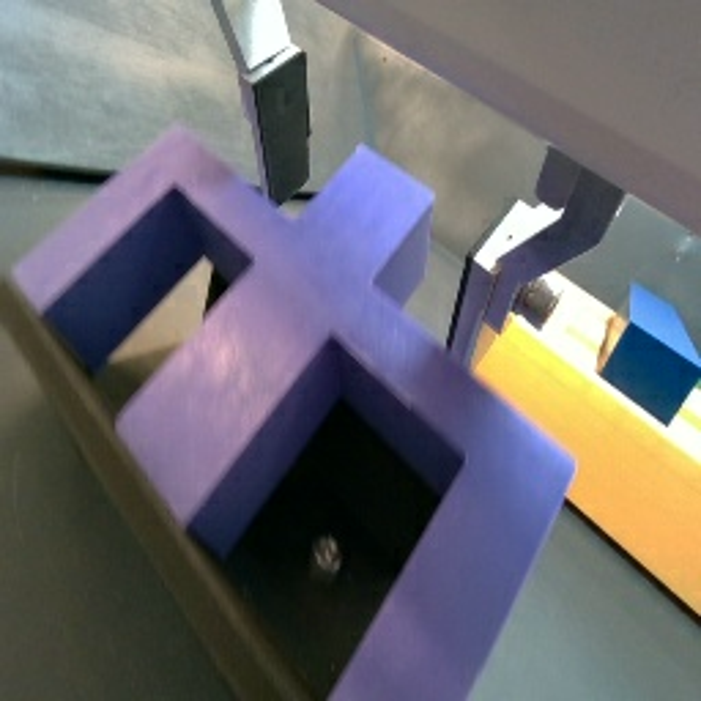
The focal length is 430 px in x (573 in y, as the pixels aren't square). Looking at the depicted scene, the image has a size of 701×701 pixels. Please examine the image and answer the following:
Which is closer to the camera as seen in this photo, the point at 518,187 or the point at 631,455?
the point at 631,455

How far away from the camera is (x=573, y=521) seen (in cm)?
22.8

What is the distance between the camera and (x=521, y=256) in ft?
0.32

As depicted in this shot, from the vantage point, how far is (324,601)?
12.8 centimetres

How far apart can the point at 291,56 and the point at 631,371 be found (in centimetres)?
20.6

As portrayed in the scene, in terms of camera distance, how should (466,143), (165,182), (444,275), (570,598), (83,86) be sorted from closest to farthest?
(165,182) → (570,598) → (83,86) → (444,275) → (466,143)

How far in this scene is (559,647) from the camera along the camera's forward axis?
16.3 cm

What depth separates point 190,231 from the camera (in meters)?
0.16

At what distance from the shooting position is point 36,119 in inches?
9.78

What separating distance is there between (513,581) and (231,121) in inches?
14.55

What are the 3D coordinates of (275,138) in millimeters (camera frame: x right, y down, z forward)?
(-24, -56, 150)

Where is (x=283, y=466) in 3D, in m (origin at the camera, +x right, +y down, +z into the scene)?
(-0.018, 0.027, 0.133)

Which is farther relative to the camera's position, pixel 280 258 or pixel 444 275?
pixel 444 275

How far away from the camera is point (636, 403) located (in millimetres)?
224

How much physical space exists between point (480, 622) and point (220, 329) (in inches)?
3.30

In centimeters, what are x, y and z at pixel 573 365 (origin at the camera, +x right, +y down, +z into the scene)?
(12.3, 0.6, 22.6)

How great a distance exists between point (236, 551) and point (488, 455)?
77mm

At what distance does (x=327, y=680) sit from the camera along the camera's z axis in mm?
113

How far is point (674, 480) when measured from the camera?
0.21 m

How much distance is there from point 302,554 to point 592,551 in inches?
6.50

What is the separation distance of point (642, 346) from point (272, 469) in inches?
7.94

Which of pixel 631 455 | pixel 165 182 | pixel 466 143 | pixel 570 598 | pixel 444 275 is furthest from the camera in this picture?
pixel 466 143

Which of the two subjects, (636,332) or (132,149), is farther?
(132,149)
